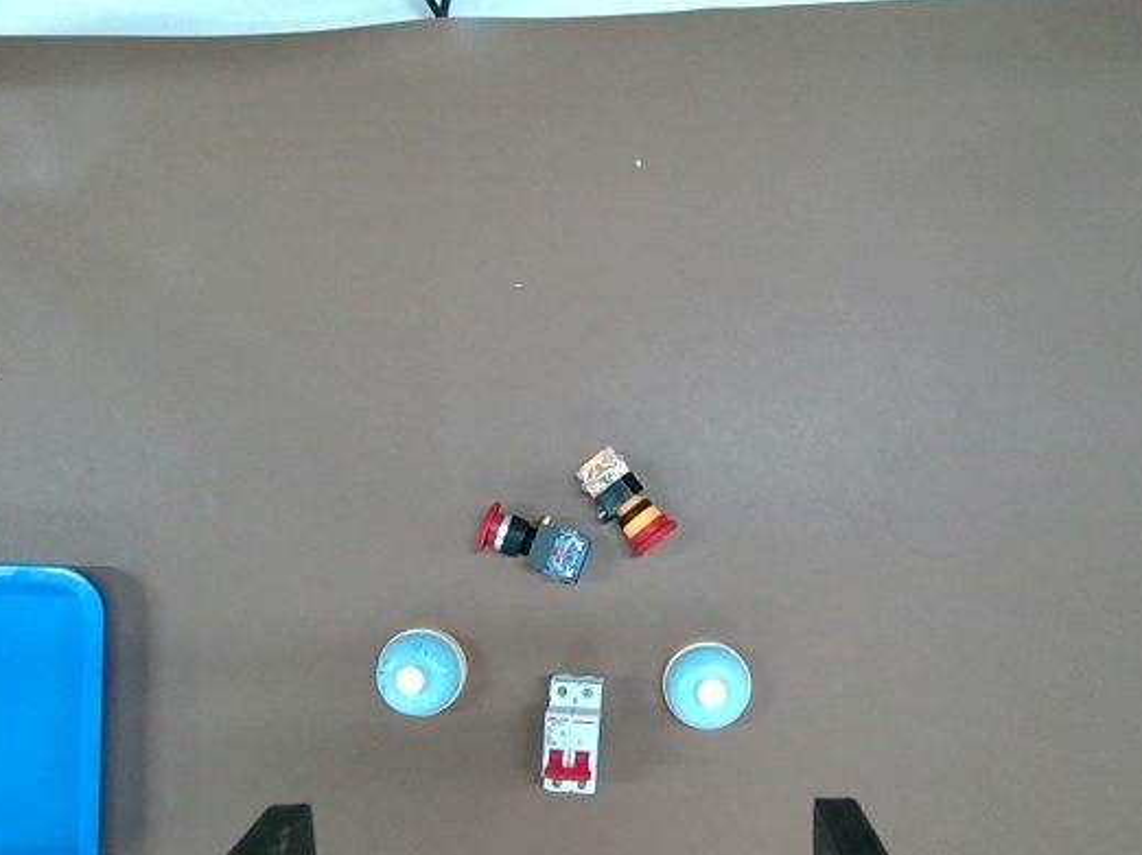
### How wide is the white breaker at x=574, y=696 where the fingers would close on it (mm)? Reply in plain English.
The span of the white breaker at x=574, y=696 from edge to edge is 35 mm.

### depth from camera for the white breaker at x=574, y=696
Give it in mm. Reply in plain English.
The white breaker at x=574, y=696 appears at a camera distance of 587 mm.

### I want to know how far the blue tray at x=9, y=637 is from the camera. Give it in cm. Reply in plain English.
From where the picture was taken, the blue tray at x=9, y=637 is about 63.2 cm away.

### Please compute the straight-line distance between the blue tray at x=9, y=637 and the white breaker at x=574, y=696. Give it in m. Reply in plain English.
In the real scene, the blue tray at x=9, y=637 and the white breaker at x=574, y=696 are separated by 0.432 m, point to point.

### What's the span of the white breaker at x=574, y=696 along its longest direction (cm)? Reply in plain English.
The actual length of the white breaker at x=574, y=696 is close to 7.7 cm.

